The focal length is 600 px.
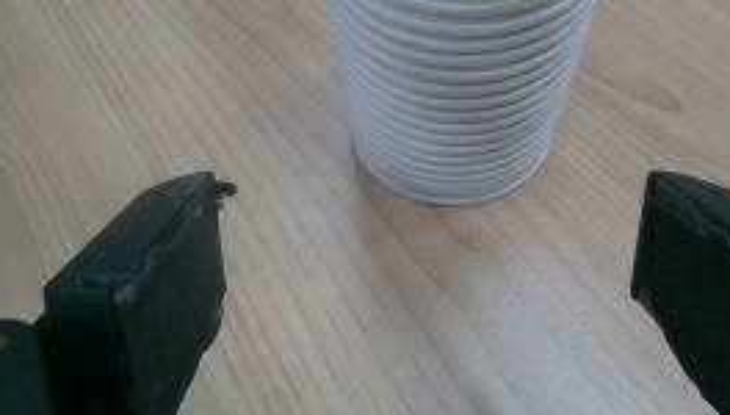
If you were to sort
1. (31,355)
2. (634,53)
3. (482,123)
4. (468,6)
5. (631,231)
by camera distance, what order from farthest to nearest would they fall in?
1. (634,53)
2. (631,231)
3. (482,123)
4. (468,6)
5. (31,355)

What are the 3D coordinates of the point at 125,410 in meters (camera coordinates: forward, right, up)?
(0.070, -0.027, -0.023)

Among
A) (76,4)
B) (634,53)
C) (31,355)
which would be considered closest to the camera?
(31,355)

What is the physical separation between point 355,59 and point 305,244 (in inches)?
2.69

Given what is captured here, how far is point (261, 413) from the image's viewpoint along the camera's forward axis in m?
0.176

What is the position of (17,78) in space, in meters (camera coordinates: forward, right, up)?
(0.245, -0.141, 0.053)

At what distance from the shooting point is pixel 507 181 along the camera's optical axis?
0.194 metres

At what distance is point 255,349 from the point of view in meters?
0.185

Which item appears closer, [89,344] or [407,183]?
[89,344]

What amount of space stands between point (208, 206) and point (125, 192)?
136mm

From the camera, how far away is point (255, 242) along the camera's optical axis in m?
0.202

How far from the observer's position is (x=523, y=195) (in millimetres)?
202

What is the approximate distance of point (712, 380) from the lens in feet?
0.264

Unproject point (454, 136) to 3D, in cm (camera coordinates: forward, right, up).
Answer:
(16.6, 2.5, 2.0)

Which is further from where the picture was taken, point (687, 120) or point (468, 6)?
point (687, 120)

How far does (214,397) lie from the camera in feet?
0.589

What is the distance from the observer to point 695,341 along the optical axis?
0.273 feet

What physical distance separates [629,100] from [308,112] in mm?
118

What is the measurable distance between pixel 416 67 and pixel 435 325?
3.17 inches

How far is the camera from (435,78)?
14.5 centimetres

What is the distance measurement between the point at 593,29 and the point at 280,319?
16.3 cm

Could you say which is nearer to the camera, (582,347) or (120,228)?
(120,228)
